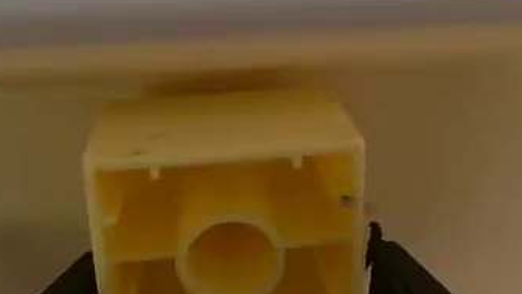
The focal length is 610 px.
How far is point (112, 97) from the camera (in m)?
0.088
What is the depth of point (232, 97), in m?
0.085
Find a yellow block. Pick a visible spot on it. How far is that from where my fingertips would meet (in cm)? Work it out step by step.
Where the fingertips would meet: at (243, 279), depth: about 9.5 cm
Yellow block: at (230, 175), depth: about 7.3 cm
Forward = object depth - fingertip depth = 7.3 - 9.5 = -2.2 cm
Right of the fingertips: about -0.2 cm
Down from the fingertips: about -2.1 cm
Total distance = sqrt(forward^2 + right^2 + down^2) = sqrt((-2.2)^2 + (-0.2)^2 + (-2.1)^2) = 3.0 cm
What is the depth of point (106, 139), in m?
0.073
